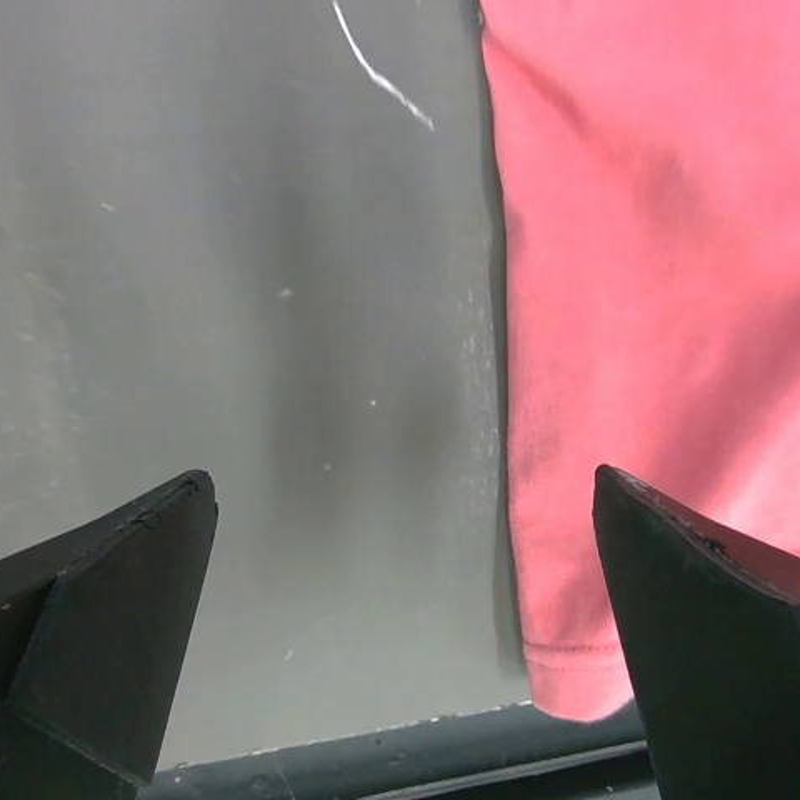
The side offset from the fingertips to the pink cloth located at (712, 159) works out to 8.7 cm right.
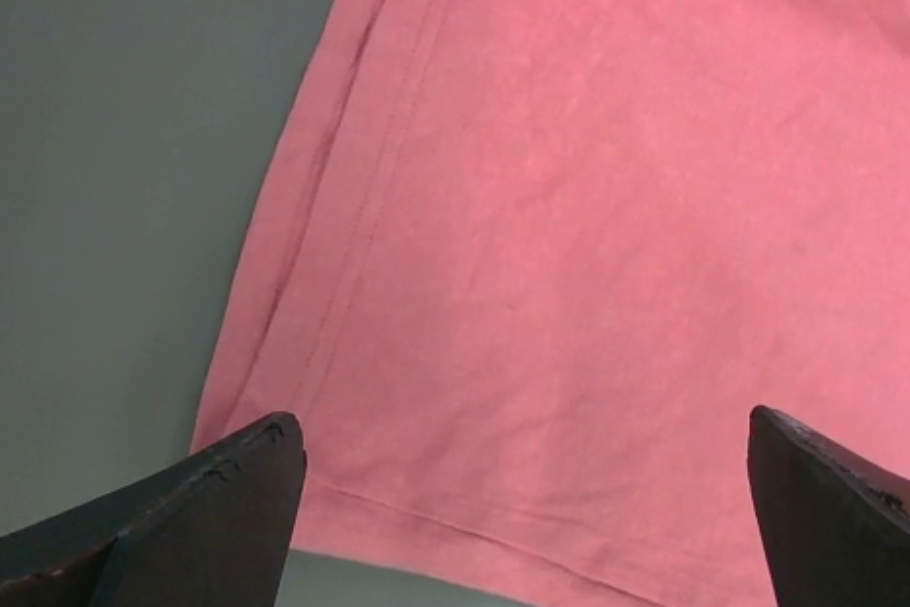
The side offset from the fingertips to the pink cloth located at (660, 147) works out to 5.0 cm right.
